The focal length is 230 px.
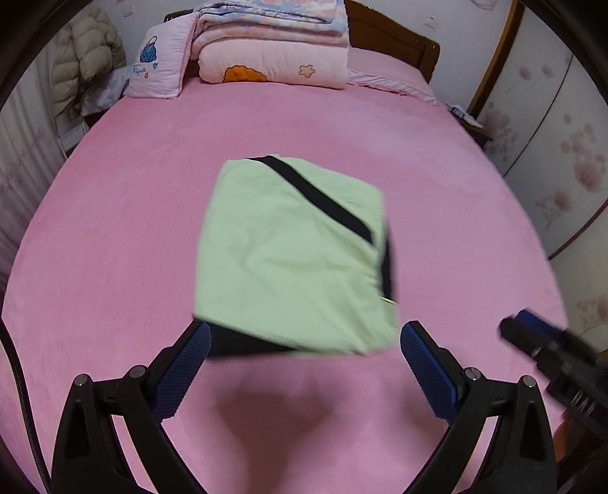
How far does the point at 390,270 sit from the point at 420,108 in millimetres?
1097

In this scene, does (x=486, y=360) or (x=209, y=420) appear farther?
(x=486, y=360)

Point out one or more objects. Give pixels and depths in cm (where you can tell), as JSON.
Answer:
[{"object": "wooden headboard", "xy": [391, 42]}, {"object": "pink pillow", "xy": [160, 65]}, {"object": "pink bed", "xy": [114, 236], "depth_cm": 32.9}]

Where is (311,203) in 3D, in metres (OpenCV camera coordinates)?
(0.011, -0.084, 0.356)

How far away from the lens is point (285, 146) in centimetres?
51.9

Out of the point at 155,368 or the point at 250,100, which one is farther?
the point at 250,100

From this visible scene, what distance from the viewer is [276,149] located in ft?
1.664

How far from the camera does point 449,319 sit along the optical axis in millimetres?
345

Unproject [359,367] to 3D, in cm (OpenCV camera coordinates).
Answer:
(7.6, 14.8, 28.8)

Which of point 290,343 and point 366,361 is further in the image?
point 366,361

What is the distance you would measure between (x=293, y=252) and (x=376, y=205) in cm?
15.7

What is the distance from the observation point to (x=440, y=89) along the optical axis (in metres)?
1.232

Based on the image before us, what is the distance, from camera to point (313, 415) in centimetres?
24.7

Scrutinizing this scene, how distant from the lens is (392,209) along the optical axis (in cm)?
45.9

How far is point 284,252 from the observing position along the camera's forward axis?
0.316 meters

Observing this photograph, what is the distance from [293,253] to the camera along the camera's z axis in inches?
12.53

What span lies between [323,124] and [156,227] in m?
0.530

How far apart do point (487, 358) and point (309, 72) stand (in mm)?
1077
